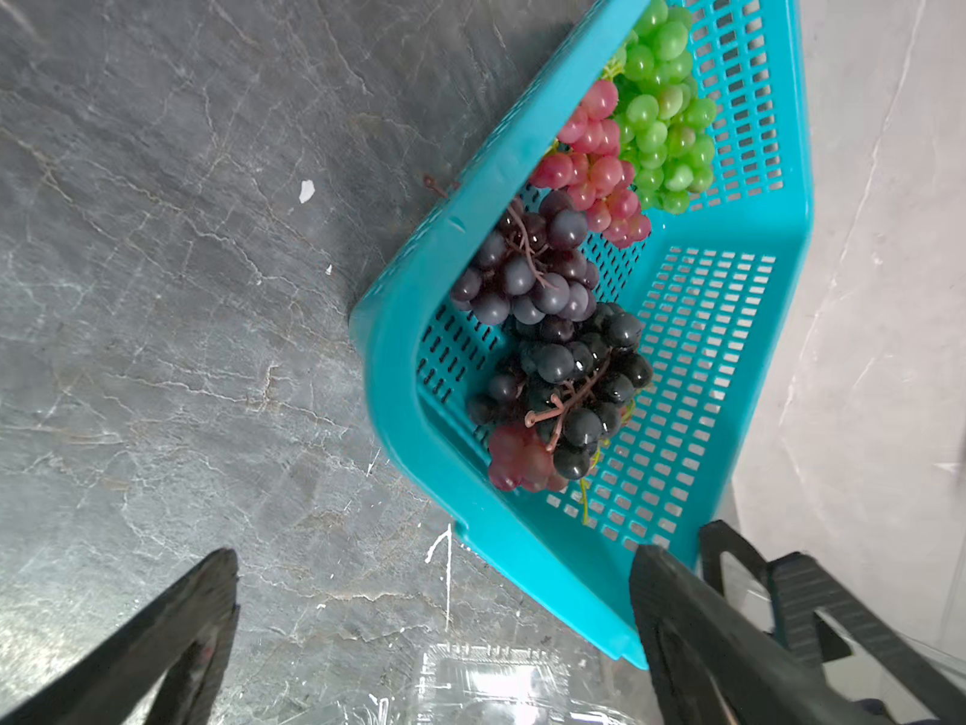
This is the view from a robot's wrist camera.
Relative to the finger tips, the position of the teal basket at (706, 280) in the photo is higher.
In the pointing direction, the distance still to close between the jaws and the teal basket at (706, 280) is 250 millimeters.
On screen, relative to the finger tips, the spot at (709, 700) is lower.
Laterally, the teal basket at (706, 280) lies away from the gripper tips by 216 millimeters right.
